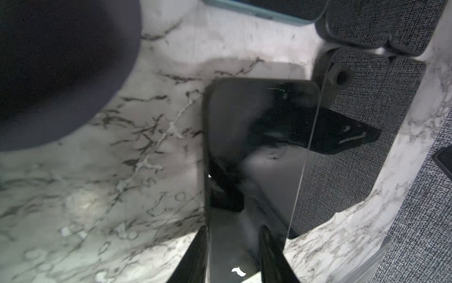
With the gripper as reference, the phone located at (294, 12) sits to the right.
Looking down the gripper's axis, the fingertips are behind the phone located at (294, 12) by 0.03 meters.
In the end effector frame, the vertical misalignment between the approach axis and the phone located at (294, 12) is 0.11 meters up.
